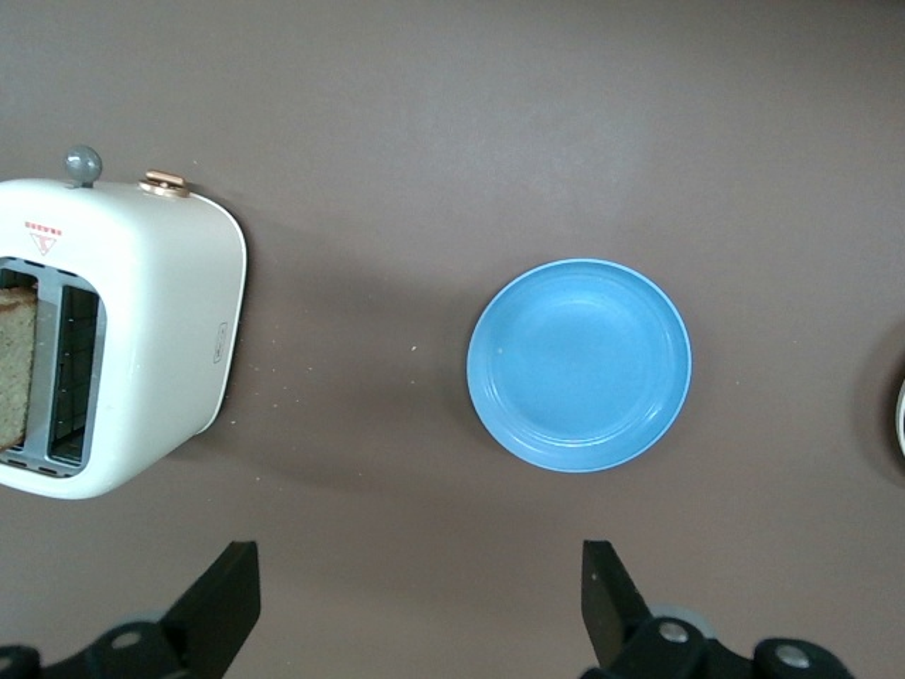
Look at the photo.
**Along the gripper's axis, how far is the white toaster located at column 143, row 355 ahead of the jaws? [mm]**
I'd say 214 millimeters.

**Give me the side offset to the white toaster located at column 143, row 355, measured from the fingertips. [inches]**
From here, 8.1 inches left.

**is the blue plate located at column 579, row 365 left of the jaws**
no

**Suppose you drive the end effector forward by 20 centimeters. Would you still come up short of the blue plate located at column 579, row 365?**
yes

